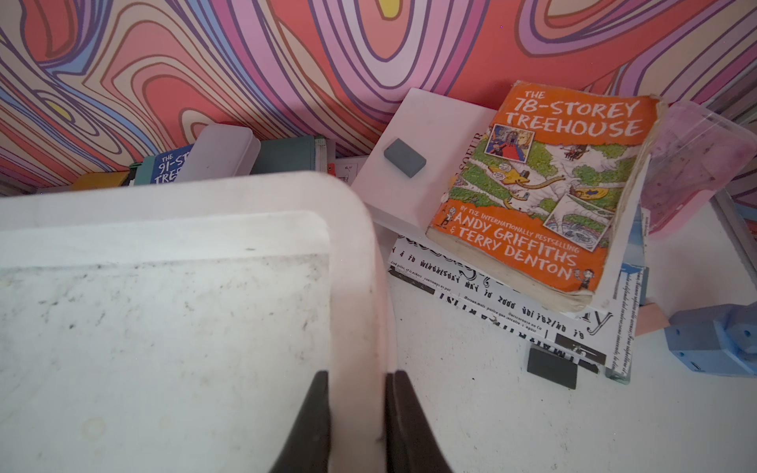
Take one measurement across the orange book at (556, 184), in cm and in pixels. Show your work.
Actual span ~ 20.1 cm
Edge pixels: (502, 281), (607, 96)
Apparent span = sqrt((607 - 502)**2 + (281 - 96)**2) = 213 px
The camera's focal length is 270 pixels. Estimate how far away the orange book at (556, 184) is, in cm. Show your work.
Distance = focal length * actual span / apparent span = 270 * 20.1 / 213 = 25.5 cm
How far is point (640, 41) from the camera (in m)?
0.30
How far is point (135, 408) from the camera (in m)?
0.11
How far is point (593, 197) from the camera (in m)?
0.23
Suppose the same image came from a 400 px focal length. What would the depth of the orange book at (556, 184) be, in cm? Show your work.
Distance = focal length * actual span / apparent span = 400 * 20.1 / 213 = 37.7 cm
